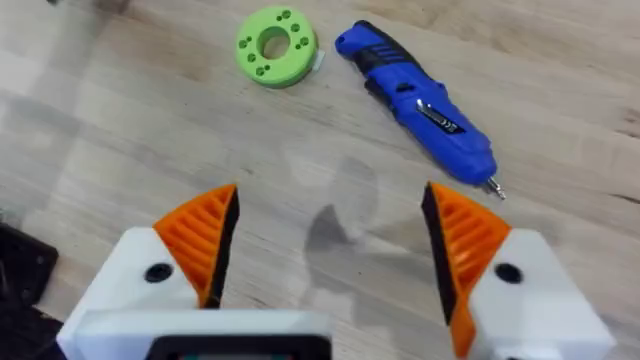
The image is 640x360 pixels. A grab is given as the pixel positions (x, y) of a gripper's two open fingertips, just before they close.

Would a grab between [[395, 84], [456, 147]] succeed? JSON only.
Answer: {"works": false, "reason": "too_narrow"}

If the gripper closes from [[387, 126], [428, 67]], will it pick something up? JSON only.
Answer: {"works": true}

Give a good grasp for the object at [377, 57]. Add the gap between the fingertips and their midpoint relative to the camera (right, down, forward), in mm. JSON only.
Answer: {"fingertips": [[386, 127], [442, 76]], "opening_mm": 76, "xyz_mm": [91, -74, 371]}

